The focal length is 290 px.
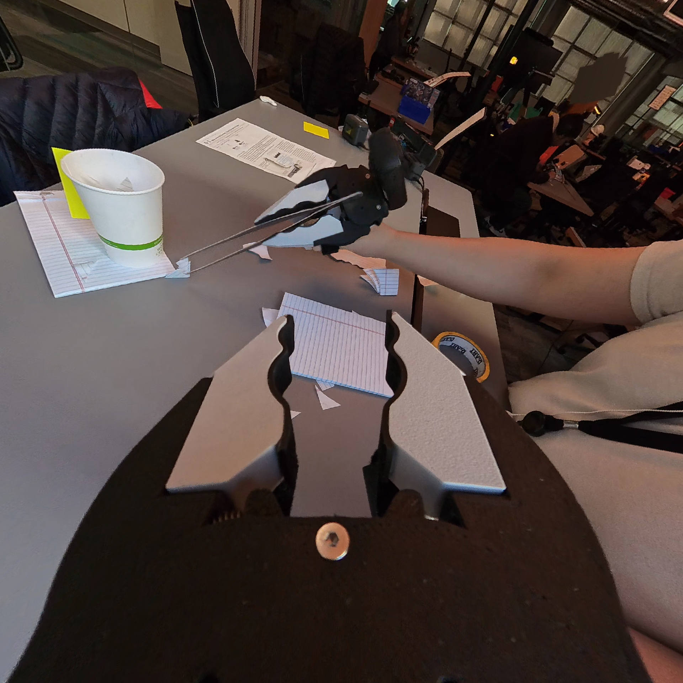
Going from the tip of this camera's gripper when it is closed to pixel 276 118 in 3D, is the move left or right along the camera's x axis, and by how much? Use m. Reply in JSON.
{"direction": "left", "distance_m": 0.191}

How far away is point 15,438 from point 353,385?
31.7 centimetres

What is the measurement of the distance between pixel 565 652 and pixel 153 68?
16.231 feet

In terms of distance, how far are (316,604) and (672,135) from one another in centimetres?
822.2

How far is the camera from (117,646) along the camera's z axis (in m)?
0.040

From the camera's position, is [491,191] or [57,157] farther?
[491,191]

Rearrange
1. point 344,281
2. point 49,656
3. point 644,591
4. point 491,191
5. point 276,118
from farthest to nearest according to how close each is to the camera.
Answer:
point 491,191, point 276,118, point 344,281, point 644,591, point 49,656

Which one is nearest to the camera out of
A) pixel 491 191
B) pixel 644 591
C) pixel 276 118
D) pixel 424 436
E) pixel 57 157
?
pixel 424 436

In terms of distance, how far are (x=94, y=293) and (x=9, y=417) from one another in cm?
15.4

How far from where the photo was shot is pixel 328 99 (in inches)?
111.64

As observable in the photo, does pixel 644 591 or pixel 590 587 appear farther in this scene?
pixel 644 591

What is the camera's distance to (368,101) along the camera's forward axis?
2612 millimetres

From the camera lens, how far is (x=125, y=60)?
3.130 meters

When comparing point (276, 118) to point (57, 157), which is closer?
point (57, 157)

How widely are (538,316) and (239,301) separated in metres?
2.902

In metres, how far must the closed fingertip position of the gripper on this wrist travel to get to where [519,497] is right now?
0.110

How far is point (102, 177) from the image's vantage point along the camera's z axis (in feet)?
1.081

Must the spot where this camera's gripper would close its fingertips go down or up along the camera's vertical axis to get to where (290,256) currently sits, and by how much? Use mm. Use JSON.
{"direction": "up", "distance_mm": 131}

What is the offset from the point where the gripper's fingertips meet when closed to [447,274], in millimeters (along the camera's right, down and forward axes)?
(172, -94, 310)

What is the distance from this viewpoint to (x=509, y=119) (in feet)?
13.491

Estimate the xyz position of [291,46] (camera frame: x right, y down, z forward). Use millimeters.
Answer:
(-719, -4249, 4121)

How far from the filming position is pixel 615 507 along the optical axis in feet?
0.837

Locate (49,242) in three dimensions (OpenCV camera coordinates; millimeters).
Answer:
(-363, -124, 357)

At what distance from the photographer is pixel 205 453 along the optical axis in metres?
0.069

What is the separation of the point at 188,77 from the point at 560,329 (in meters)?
4.927

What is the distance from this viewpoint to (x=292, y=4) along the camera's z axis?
12.182 feet

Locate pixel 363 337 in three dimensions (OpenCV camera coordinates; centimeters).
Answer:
(3.3, -0.7, 42.6)
